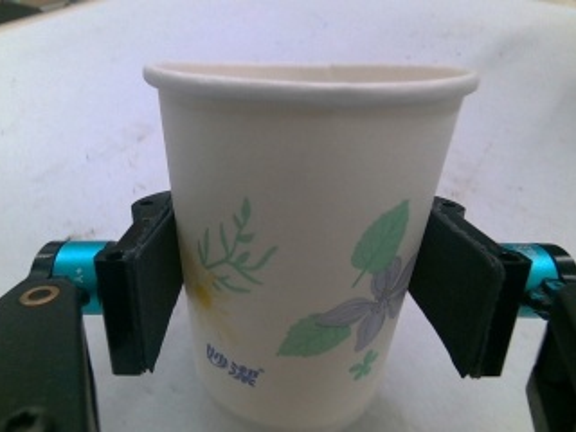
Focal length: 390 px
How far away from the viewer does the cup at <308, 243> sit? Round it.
The cup at <308, 243> sits about 7 cm away.
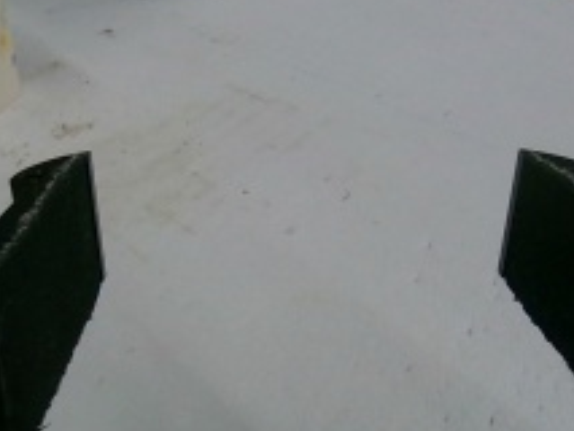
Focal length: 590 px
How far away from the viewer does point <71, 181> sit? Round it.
Point <71, 181> sits about 10 cm away.
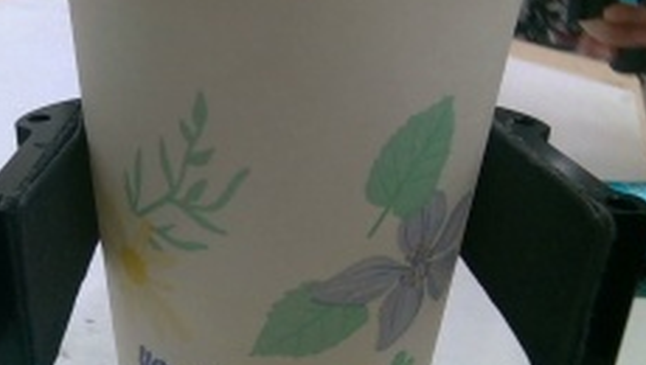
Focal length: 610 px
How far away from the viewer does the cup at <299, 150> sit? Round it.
The cup at <299, 150> sits about 7 cm away.
